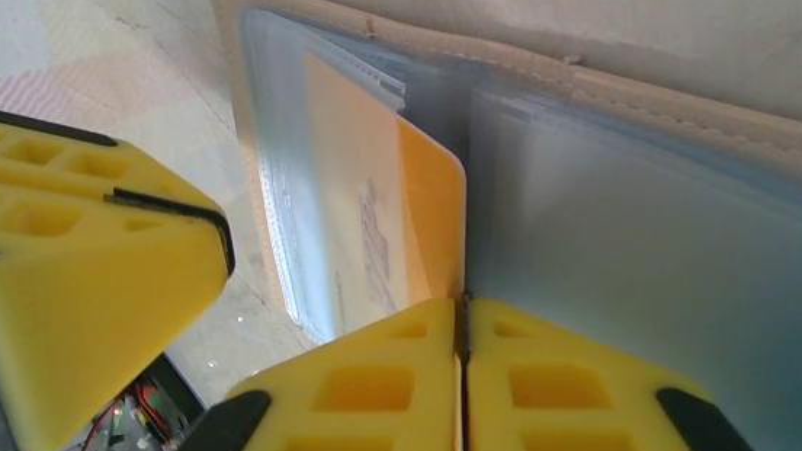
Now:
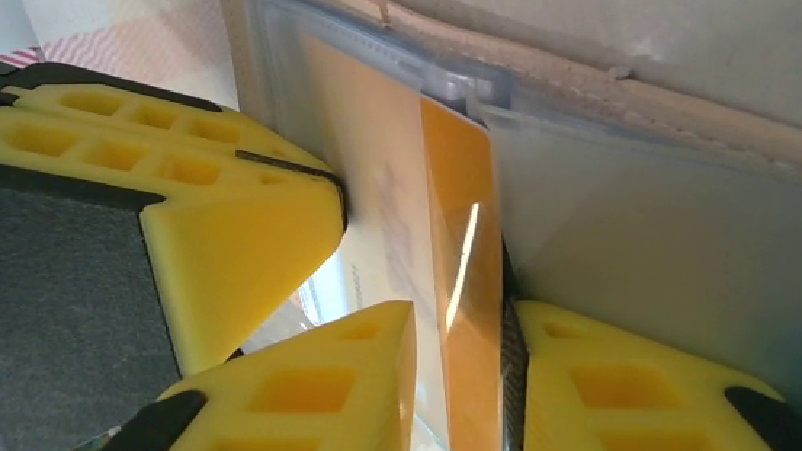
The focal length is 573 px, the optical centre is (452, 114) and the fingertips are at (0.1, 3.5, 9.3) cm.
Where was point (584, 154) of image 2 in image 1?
[544, 127]
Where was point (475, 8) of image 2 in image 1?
[454, 16]
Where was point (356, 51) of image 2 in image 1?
[344, 70]
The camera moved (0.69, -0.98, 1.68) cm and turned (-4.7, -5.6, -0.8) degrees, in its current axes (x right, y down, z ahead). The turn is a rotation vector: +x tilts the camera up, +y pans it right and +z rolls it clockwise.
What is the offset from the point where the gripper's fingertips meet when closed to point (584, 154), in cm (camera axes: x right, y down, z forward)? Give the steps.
Match in image 1: (544, 127)
Lens distortion: small
Without the rotation = (544, 127) rotated by (4.7, 5.6, 0.8) degrees = (603, 81)
Parallax in y = 81 - 154 = -73 px
Pixels from centre = 81 - 114 = -33 px
Depth = (focal length * move down - pixels from centre * move ahead) / parallax = (573 * (-0.98) - (-33) * 1.68) / (-73) = (-561.54 - (-55.44)) / (-73) = -506.1 / (-73) = 6.9 cm
Right of the camera = (x - centre x) * depth / focal length = (584 - 452) * 6.9 / 573 = 1.6 cm
Down from the camera = (y - centre y) * depth / focal length = (154 - 114) * 6.9 / 573 = 0.5 cm
From the fingertips = (right, down, depth) - fingertips = (1.6, 0.5, 6.9) - (0.1, 3.5, 9.3) = (1.5, -3.0, -2.4) cm
If I closed now, would that point be between the fingertips? no
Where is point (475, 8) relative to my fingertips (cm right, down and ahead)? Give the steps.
Match in image 1: (454, 16)
Lens distortion: small
Without the rotation = (454, 16) rotated by (4.7, 5.6, 0.8) degrees = (513, -33)
Parallax in y = -33 - 8 = -41 px
Pixels from centre = -33 - 114 = -147 px
Depth = (focal length * move down - pixels from centre * move ahead) / parallax = (573 * (-0.98) - (-147) * 1.68) / (-41) = (-561.54 - (-246.96)) / (-41) = -314.58 / (-41) = 7.7 cm
Right of the camera = (x - centre x) * depth / focal length = (475 - 452) * 7.7 / 573 = 0.3 cm
Down from the camera = (y - centre y) * depth / focal length = (8 - 114) * 7.7 / 573 = -1.4 cm
From the fingertips = (right, down, depth) - fingertips = (0.3, -1.4, 7.7) - (0.1, 3.5, 9.3) = (0.2, -4.9, -1.6) cm
If I closed now, would that point be between the fingertips? no
